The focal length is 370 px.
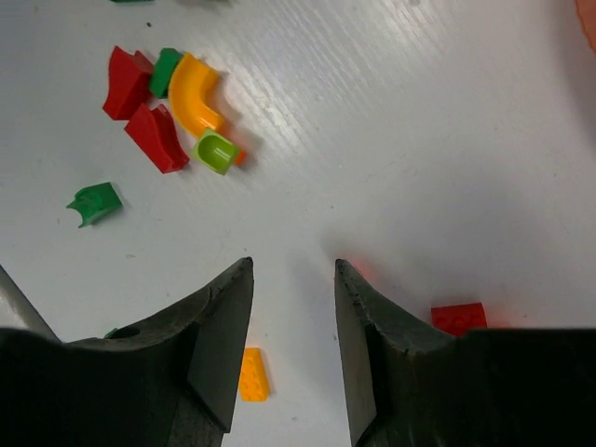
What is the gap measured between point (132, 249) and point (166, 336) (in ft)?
0.582

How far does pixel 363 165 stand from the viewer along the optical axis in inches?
6.86

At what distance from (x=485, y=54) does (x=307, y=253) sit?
0.399 ft

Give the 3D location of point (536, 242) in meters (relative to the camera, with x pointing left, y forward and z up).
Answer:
(-0.103, 0.161, -0.009)

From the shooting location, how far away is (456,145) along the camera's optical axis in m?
0.160

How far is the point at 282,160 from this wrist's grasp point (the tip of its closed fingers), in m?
0.061

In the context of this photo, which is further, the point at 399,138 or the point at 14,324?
the point at 14,324

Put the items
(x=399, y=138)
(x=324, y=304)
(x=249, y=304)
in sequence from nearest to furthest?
1. (x=249, y=304)
2. (x=399, y=138)
3. (x=324, y=304)

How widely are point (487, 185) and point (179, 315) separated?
138 mm

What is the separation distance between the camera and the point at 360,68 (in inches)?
6.41

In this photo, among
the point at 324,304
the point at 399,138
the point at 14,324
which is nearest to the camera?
the point at 399,138

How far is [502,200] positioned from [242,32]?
0.143 meters

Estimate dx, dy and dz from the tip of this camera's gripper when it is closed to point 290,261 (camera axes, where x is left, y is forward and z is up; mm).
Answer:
(3, 50, -3)

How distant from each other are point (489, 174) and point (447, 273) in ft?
0.165

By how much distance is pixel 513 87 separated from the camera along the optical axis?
0.485ft

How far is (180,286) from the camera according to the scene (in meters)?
0.226

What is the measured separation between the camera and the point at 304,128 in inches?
6.99

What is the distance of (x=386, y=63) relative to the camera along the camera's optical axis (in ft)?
0.523

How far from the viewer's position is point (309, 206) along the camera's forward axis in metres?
0.188

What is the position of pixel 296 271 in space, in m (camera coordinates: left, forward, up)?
(0.005, 0.200, -0.027)

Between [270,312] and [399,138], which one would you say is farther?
[270,312]

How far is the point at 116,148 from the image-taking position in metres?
0.212

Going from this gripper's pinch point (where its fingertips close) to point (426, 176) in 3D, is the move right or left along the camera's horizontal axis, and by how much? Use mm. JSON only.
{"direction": "right", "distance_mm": 61}

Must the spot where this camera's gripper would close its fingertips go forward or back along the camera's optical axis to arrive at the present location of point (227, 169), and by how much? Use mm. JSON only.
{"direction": "forward", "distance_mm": 29}

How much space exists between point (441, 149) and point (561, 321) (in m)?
0.098

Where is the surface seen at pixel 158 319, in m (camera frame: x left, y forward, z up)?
(0.034, 0.085, -0.023)

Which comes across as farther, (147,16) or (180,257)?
(180,257)
